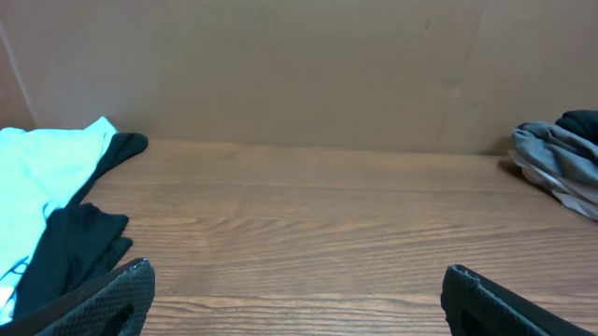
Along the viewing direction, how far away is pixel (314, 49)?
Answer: About 53.9 cm
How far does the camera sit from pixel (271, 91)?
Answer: About 57.2 cm
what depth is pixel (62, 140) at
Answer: About 47.6 cm
